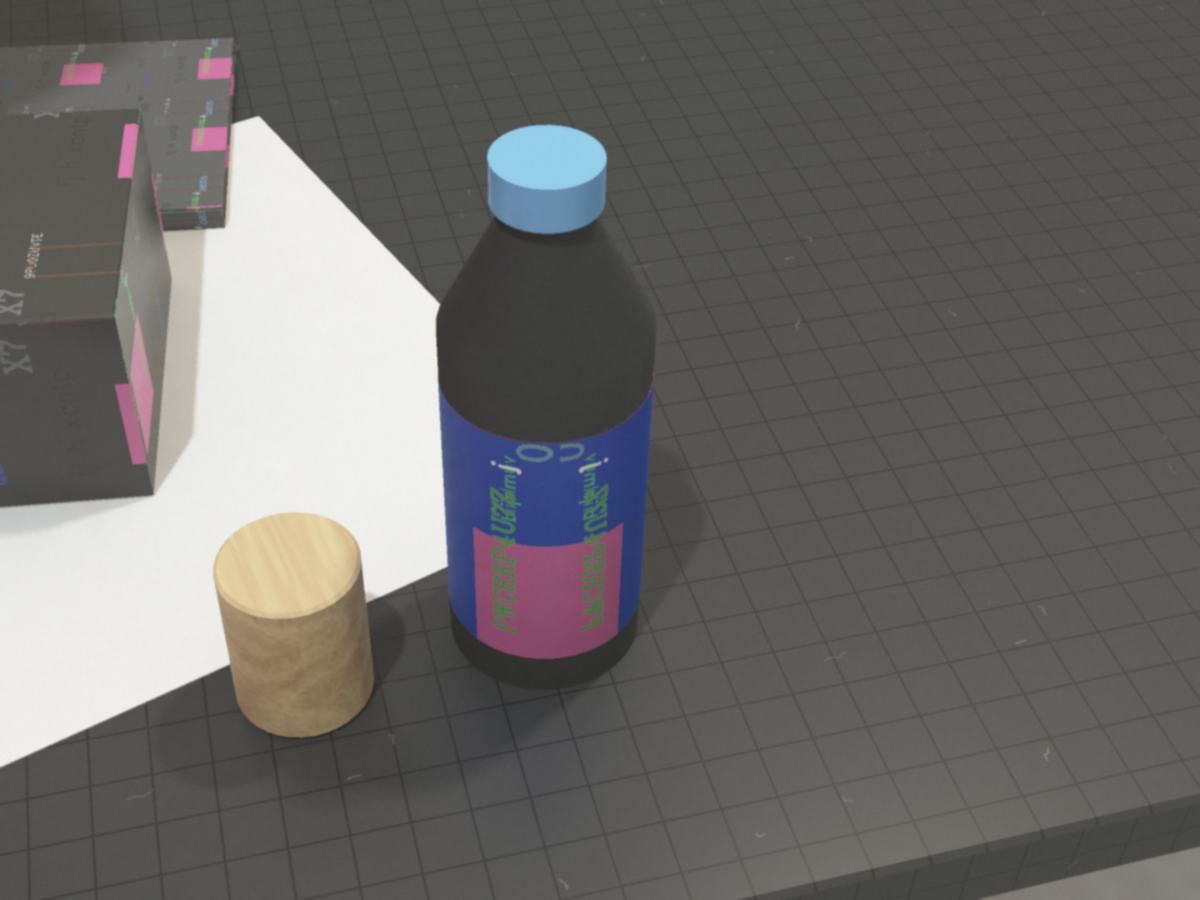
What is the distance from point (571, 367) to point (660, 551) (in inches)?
5.60

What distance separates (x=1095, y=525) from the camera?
569 millimetres

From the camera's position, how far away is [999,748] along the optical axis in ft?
1.629

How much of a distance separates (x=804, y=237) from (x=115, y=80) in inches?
12.75

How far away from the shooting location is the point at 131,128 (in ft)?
1.945

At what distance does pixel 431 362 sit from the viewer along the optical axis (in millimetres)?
624

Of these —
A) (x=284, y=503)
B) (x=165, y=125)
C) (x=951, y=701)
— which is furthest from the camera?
(x=165, y=125)

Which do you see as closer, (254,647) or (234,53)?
(254,647)

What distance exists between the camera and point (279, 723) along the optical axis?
0.487m

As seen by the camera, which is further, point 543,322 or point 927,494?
point 927,494

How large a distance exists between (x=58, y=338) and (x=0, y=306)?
0.020m

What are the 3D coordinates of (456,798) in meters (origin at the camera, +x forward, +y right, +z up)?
(0.478, -0.042, -0.102)

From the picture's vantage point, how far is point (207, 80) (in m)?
0.754

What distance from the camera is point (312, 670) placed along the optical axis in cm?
47.2

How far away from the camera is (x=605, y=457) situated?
44.9cm

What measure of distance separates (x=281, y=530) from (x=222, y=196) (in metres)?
0.252

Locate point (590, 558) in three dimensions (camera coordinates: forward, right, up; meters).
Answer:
(0.473, -0.003, -0.031)
